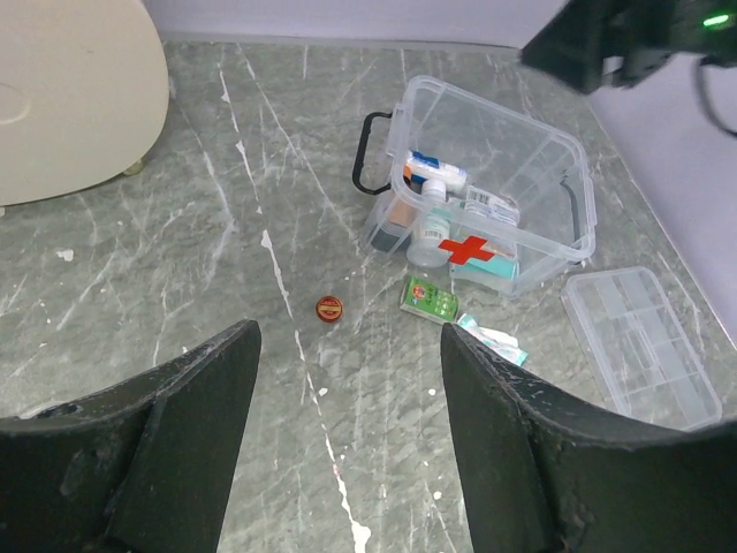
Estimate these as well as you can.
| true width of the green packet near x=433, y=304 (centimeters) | 4 |
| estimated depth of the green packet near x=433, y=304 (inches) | 19 |
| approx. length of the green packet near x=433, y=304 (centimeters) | 6 |
